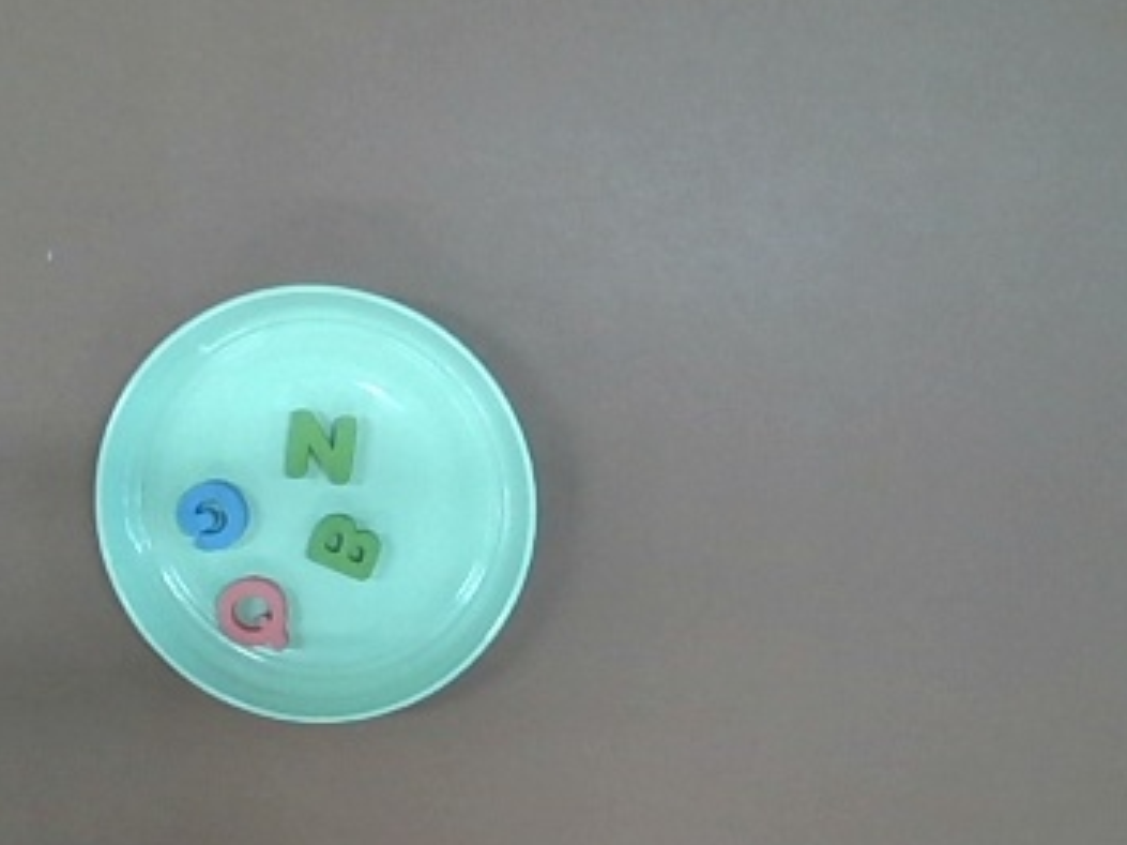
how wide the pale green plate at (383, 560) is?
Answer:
19.8 cm
